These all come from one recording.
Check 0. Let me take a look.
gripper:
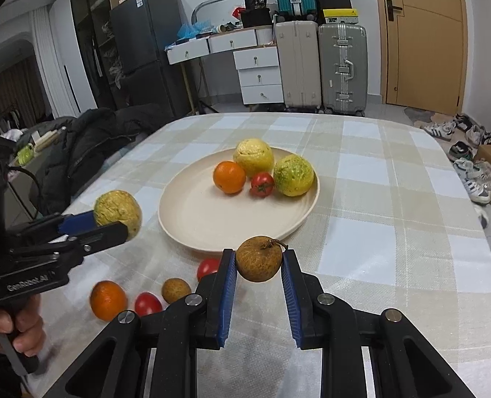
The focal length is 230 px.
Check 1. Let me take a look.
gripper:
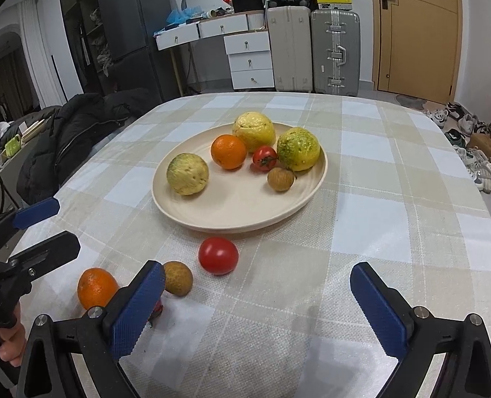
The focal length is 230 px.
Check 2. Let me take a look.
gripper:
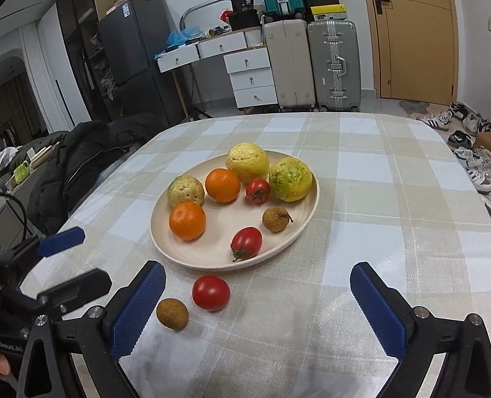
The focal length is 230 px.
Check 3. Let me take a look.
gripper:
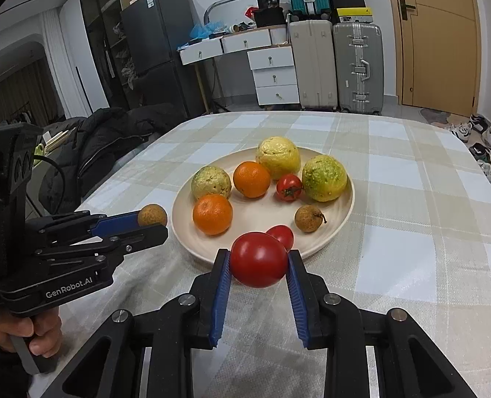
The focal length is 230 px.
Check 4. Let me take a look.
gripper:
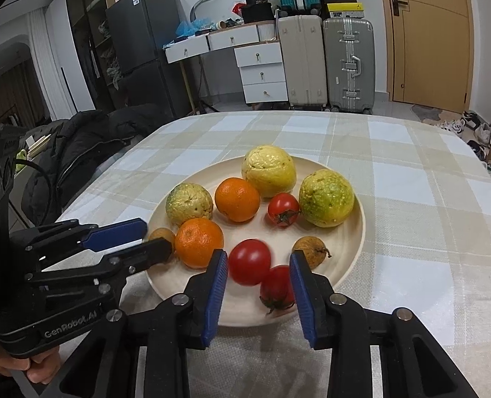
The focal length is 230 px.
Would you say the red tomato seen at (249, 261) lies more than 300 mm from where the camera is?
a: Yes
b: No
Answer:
b
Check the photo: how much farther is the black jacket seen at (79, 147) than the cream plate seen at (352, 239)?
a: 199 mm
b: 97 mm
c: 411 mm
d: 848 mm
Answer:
c
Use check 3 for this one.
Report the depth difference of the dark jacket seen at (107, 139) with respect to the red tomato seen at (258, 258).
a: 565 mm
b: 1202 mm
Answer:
a
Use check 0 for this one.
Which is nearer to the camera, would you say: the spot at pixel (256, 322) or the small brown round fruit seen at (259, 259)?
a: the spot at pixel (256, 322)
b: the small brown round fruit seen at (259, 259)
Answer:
b
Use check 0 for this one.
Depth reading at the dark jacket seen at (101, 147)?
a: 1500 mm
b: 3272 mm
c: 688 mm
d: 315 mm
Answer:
c
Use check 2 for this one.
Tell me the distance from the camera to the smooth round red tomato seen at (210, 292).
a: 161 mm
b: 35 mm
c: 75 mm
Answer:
a
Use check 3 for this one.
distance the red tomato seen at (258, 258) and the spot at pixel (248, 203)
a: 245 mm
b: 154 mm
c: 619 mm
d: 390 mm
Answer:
b
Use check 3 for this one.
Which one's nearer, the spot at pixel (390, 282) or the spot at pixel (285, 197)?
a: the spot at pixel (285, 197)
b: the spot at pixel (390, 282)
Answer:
b
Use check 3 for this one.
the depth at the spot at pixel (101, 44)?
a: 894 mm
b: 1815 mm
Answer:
b
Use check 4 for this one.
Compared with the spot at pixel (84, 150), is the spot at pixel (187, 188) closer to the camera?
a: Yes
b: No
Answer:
a
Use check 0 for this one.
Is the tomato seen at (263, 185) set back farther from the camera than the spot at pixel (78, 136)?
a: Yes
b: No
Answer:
b
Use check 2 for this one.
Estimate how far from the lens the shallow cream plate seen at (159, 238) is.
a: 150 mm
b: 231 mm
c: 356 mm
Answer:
b
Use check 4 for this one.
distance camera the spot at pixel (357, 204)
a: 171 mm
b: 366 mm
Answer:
a
